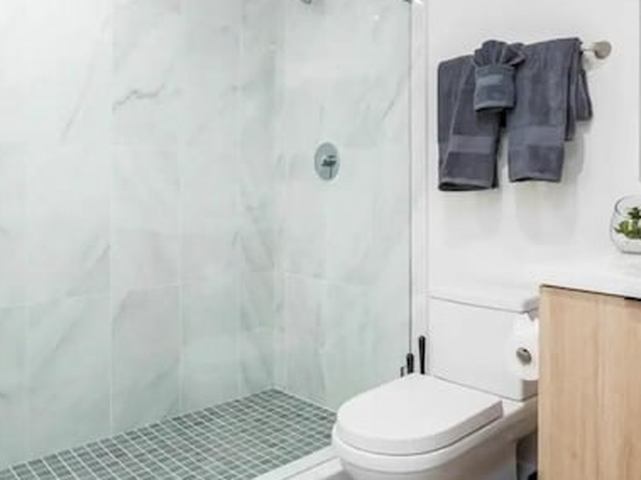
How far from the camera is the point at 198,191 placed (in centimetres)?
238

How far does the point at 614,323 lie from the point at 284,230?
4.71 feet

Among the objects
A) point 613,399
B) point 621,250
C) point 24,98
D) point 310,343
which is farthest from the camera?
point 310,343

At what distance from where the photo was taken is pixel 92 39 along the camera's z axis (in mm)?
2037

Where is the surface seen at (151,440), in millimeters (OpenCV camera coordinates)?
(-590, 709, 2254)

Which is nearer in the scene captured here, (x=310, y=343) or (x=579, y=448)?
(x=579, y=448)

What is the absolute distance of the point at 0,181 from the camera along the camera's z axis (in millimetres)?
2010

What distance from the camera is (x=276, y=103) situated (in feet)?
7.75

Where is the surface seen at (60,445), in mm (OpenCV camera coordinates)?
(-865, 687, 2174)

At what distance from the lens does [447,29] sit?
2.06 meters

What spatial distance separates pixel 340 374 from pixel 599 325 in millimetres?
1242

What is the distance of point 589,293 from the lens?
1.33 meters

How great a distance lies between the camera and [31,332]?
2.11m

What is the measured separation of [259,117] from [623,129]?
54.0 inches

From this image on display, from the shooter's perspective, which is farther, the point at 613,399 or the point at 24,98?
the point at 24,98

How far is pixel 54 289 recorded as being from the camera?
85.2 inches

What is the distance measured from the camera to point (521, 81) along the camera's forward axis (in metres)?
1.74

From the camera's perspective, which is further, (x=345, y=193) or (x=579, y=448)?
(x=345, y=193)

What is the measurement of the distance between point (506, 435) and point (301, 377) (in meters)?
1.01

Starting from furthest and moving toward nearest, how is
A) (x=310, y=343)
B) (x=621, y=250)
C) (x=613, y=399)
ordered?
(x=310, y=343)
(x=621, y=250)
(x=613, y=399)

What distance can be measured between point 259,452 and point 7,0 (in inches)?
64.2

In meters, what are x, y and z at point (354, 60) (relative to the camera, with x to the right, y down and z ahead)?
(0.13, -0.69, 2.21)

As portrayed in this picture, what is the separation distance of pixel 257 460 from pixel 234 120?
4.11 ft
